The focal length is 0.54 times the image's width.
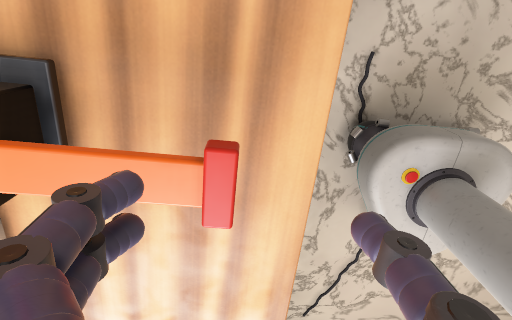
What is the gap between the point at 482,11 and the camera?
83.1cm

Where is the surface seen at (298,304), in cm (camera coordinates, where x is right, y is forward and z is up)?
(19.4, 129.2, -66.1)

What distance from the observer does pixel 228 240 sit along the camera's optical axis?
9.01 inches

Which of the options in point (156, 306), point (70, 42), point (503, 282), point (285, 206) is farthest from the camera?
point (503, 282)

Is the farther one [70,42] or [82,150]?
[70,42]

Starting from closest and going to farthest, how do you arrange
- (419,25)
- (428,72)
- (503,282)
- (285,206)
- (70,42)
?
(70,42) < (285,206) < (503,282) < (419,25) < (428,72)

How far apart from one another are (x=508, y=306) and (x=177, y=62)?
2.183ft

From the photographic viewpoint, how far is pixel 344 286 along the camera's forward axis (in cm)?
125.3

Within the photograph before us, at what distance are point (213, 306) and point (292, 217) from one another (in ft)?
0.385

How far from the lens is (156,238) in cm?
22.7

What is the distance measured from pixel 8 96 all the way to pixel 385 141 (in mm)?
778

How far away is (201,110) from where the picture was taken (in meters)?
0.187

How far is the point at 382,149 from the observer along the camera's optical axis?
0.748 m

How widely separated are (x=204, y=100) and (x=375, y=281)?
1.329 metres

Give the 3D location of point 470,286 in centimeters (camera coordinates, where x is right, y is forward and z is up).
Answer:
(96.1, 126.5, -56.7)

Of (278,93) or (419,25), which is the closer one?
(278,93)

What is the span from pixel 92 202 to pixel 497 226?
719 millimetres

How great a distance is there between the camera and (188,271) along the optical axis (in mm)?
241

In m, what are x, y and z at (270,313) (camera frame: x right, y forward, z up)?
(0.013, 0.263, -0.143)

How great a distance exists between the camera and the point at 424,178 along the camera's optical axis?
745mm

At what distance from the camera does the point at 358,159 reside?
0.843 metres

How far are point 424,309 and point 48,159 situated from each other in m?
0.153

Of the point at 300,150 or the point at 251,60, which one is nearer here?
the point at 251,60
